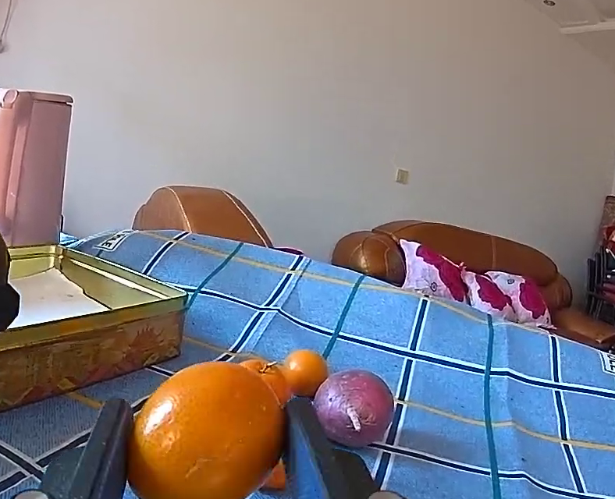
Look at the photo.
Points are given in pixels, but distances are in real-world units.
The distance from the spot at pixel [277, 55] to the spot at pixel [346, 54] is 0.5 m.
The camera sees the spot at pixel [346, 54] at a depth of 2.8 m.
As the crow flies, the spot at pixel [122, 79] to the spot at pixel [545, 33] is 3.4 m.
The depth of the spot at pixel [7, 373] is 0.2 m.
